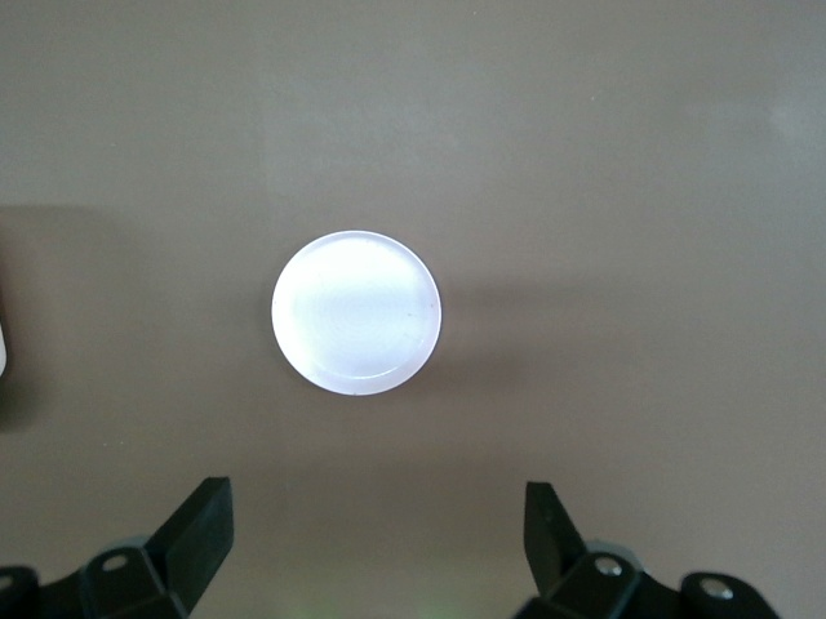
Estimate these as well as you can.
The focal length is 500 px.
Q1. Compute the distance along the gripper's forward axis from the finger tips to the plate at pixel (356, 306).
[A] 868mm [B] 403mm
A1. B

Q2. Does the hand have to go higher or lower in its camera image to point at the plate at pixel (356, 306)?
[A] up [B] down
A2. A

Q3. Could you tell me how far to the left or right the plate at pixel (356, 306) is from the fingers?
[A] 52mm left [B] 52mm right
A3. A

